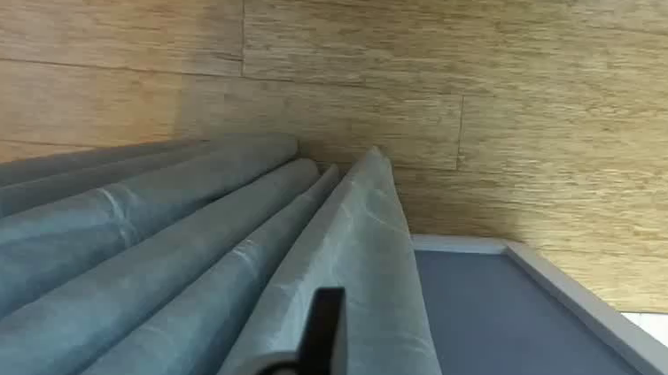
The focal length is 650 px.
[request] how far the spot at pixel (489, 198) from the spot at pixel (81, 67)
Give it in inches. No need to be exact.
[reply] 27 inches
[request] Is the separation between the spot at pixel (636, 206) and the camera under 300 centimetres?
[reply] yes
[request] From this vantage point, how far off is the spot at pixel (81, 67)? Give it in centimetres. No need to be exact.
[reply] 110 centimetres.
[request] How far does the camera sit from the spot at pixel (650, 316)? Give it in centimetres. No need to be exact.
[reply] The camera is 110 centimetres from the spot at pixel (650, 316).
